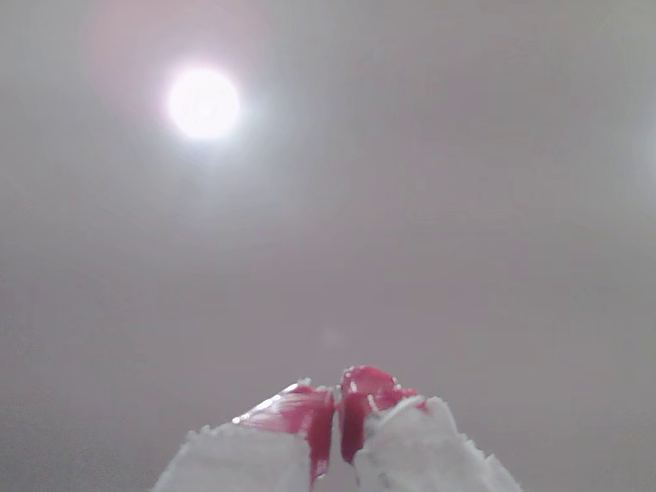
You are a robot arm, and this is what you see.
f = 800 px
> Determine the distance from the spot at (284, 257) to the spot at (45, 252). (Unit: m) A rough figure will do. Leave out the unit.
0.4
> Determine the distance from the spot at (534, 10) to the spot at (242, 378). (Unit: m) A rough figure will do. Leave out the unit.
0.9
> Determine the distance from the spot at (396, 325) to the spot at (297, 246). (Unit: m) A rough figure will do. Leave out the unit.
0.2
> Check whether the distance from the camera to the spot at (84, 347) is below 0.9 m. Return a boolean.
False
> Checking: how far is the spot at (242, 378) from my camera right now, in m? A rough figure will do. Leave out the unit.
1.4
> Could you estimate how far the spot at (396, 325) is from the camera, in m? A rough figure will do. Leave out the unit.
1.4
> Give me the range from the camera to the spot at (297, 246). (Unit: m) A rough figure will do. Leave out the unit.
1.4
